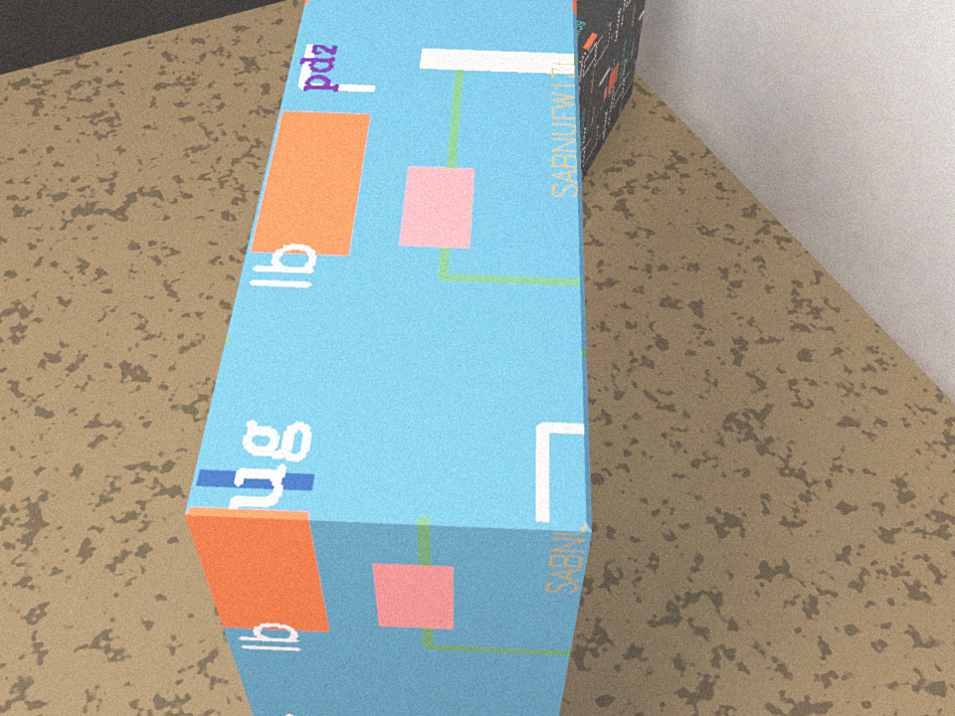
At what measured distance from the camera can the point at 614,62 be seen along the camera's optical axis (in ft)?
2.100

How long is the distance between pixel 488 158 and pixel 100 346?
0.432 m

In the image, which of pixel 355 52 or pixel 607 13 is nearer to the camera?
pixel 355 52

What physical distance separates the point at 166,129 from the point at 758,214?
0.353 m

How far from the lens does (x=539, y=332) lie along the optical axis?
16.9 centimetres

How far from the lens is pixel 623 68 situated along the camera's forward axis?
0.667 m

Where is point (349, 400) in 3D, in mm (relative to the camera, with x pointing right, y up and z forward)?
(-18, -6, 160)

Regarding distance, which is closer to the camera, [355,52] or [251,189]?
[355,52]

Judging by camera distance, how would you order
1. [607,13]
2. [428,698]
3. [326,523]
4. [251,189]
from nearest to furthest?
[326,523], [428,698], [607,13], [251,189]

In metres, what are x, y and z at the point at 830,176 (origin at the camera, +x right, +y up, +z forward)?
(0.203, 0.105, 0.658)

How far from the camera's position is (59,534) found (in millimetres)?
509

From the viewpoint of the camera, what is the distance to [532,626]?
6.66 inches

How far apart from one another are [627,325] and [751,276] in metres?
0.079

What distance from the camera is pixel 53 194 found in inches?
25.59

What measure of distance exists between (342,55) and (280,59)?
550 mm

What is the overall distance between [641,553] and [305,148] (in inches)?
13.84

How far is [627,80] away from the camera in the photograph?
68.9 cm

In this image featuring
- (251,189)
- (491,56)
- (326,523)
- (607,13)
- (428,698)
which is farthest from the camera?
(251,189)

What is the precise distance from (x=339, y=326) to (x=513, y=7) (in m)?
0.087

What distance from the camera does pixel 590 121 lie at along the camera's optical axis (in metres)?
0.633

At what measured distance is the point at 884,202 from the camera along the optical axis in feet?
2.044

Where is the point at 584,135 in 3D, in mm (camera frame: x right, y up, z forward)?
(59, 123, 630)

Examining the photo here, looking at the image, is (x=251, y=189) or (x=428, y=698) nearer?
(x=428, y=698)
